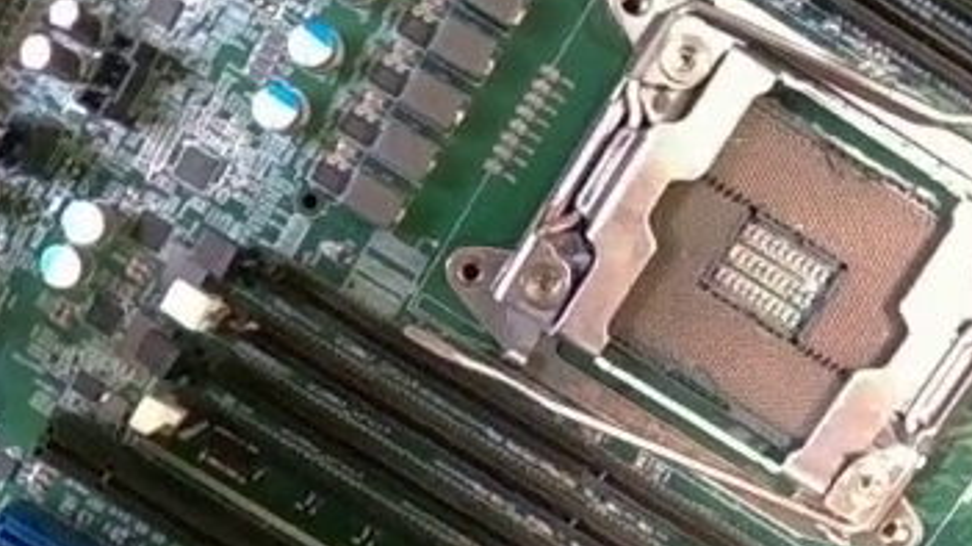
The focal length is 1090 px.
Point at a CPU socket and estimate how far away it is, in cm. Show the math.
Location: (793, 253)
Edge pixels: (682, 444), (888, 86)
Apparent size = √((888 − 682)² + (444 − 86)²) = 413 px
True size ≈ 7.3 cm
Depth = focal length × true size ÷ apparent size = 1090 × 7.3 ÷ 413 = 19.3 cm
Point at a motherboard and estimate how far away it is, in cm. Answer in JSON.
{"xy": [472, 242], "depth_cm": 20.2}
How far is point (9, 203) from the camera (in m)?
0.207
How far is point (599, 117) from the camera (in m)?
0.194
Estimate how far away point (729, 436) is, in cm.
20.1
